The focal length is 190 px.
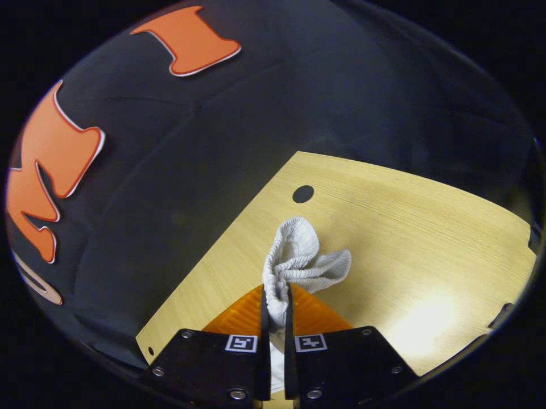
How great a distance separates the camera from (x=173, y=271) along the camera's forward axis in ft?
1.439

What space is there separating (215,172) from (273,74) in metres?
0.320

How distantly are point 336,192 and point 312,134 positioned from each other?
0.938 ft

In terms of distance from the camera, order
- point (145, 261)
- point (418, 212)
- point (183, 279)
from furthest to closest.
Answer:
point (183, 279)
point (145, 261)
point (418, 212)

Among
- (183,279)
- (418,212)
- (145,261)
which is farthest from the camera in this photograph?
(183,279)

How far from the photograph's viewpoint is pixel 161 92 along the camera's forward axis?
223 millimetres

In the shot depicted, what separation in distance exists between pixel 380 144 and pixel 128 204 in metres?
0.801

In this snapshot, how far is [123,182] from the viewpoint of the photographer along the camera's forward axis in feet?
0.850

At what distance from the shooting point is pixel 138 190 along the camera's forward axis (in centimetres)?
29.0

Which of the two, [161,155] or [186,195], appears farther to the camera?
[186,195]

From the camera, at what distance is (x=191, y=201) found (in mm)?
390

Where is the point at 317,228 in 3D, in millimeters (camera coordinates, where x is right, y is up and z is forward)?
(91, -55, 358)

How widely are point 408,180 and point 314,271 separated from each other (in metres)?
0.323

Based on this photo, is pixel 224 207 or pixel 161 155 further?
pixel 224 207

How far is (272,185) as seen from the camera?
529 mm

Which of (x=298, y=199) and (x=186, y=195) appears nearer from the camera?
(x=186, y=195)

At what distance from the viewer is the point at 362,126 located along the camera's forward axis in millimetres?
539

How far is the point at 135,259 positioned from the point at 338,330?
1.528 ft

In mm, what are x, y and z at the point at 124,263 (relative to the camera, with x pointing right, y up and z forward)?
(-369, -163, 314)

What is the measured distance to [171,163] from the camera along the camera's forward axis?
31.6cm

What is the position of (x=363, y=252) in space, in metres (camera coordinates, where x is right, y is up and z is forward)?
(0.156, -0.093, 0.277)

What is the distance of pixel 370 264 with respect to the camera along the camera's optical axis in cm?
25.5

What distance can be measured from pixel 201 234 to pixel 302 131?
45.8 cm
